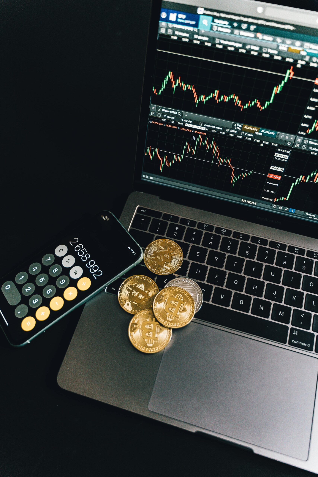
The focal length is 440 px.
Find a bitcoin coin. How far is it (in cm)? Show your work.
Position in the image: (148, 332)
Opposite edges: (133, 317), (163, 348)
Size in the image = sqrt((163 - 133)^2 + (348 - 317)^2) = 43 px
True size: about 4.0 cm
Depth = focal length * true size / size in the image = 440 * 4.0 / 43 = 40.9 cm
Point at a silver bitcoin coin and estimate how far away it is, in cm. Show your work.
Position in the image: (189, 289)
Opposite edges: (173, 278), (202, 301)
Size in the image = sqrt((202 - 173)^2 + (301 - 278)^2) = 37 px
True size: about 3.6 cm
Depth = focal length * true size / size in the image = 440 * 3.6 / 37 = 42.8 cm
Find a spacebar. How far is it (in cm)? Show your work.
Position in the image: (243, 322)
Opposite edges: (199, 310), (287, 335)
Size in the image = sqrt((287 - 199)^2 + (335 - 310)^2) = 91 px
True size: about 8.6 cm
Depth = focal length * true size / size in the image = 440 * 8.6 / 91 = 41.6 cm
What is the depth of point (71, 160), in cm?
50.3
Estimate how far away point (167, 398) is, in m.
0.379
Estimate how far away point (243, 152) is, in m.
0.412
